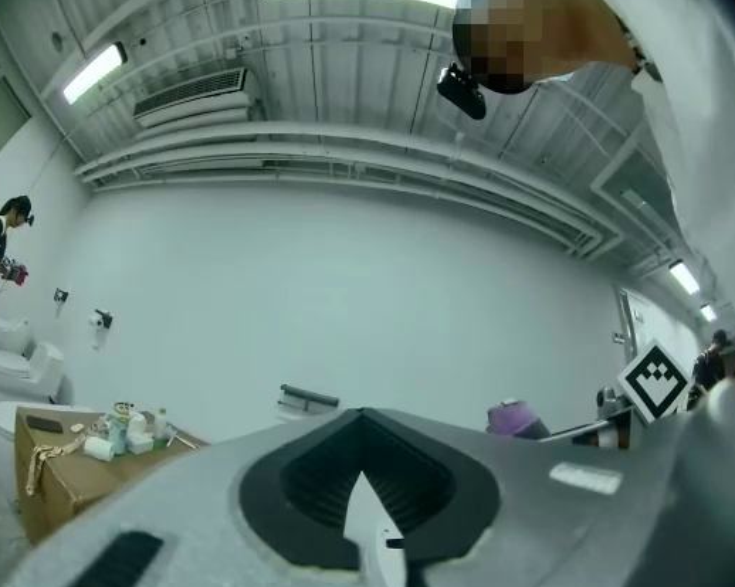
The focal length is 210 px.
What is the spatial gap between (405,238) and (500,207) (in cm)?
88.7

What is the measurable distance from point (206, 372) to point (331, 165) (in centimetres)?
173.2

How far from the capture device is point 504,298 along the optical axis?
1.364m

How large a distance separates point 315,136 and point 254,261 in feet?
3.489

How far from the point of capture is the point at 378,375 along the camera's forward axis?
1.096 m

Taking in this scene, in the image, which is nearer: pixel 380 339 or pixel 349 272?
pixel 380 339

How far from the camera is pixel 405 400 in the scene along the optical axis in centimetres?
105.1

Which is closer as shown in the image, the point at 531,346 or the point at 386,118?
the point at 531,346

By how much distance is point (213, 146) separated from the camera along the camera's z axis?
1.331 metres

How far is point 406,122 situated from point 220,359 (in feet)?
6.864

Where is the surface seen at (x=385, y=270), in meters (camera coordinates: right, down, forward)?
(0.115, -0.151, 1.373)

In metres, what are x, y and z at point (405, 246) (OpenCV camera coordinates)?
(0.262, -0.331, 1.469)

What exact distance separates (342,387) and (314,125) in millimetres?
1647

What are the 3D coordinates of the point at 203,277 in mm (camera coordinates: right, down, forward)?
(-1129, -128, 1249)

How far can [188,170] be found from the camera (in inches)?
64.11

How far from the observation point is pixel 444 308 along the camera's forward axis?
4.245ft

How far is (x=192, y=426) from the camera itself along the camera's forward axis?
33.80 inches

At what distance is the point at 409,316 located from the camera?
1.252 m

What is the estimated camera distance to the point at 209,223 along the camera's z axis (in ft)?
4.759

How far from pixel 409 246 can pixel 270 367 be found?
118.0cm

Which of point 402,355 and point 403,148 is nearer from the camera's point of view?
point 402,355
